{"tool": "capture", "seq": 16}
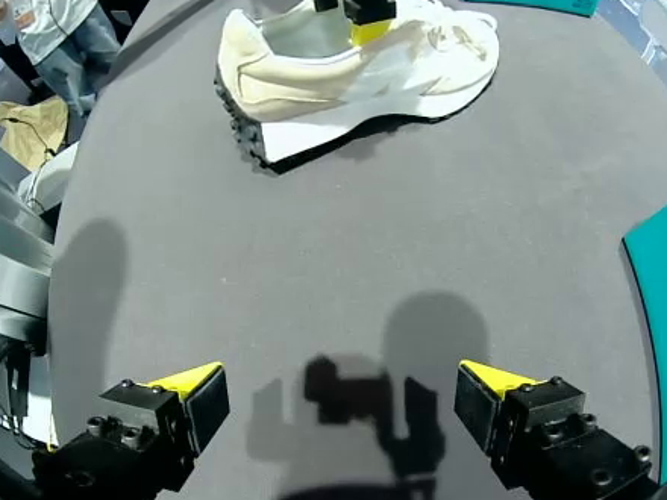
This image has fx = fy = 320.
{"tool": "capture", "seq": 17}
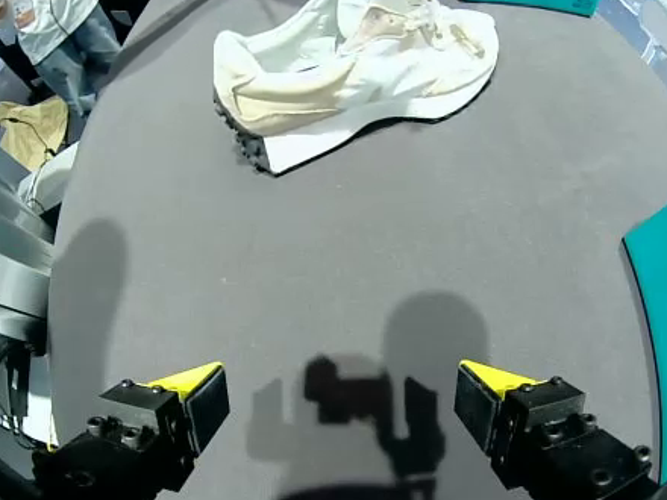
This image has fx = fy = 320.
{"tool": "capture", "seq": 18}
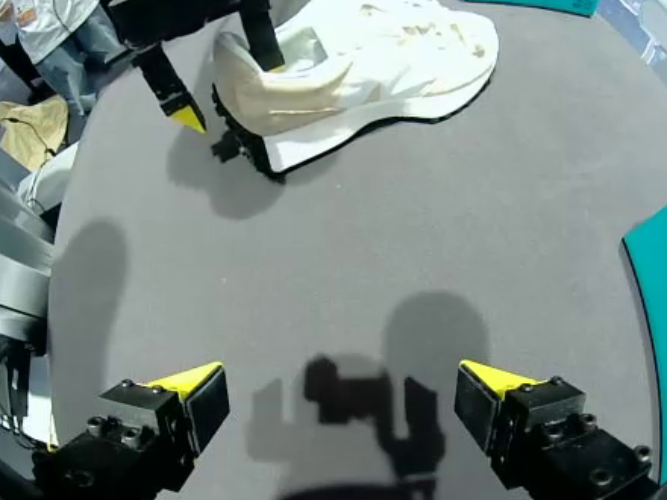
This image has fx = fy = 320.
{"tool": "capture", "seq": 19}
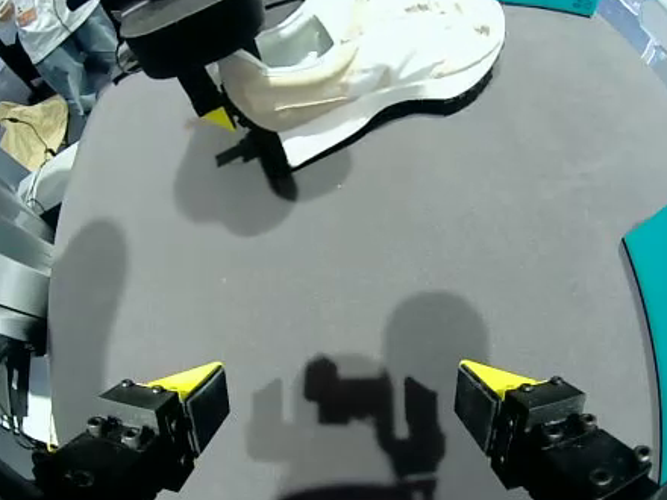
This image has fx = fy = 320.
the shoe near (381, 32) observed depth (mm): 218
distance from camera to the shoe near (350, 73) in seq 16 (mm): 210
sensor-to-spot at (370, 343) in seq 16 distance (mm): 214
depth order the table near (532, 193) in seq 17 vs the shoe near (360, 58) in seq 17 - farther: table
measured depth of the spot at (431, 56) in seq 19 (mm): 229
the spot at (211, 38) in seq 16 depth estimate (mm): 383
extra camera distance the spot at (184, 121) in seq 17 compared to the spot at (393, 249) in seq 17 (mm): 83
